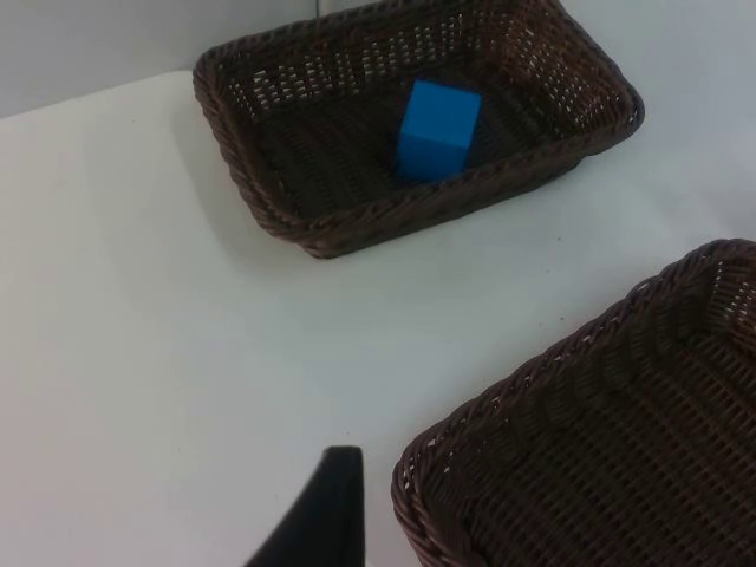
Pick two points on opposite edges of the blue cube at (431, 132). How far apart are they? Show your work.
Actual span ≈ 4.9 cm
Opposite edges: (402, 125), (471, 142)
Span in the image = √((471 − 402)² + (142 − 125)²) = 71 px
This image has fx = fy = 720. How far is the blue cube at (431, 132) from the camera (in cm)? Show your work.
Distance = focal length × actual span ÷ span in the image = 720 × 4.9 ÷ 71 = 49.7 cm
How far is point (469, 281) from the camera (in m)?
0.520
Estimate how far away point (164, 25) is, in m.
0.584
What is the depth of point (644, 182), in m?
0.576
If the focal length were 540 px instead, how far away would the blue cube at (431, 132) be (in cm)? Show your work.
Distance = focal length × actual span ÷ span in the image = 540 × 4.9 ÷ 71 = 37.3 cm
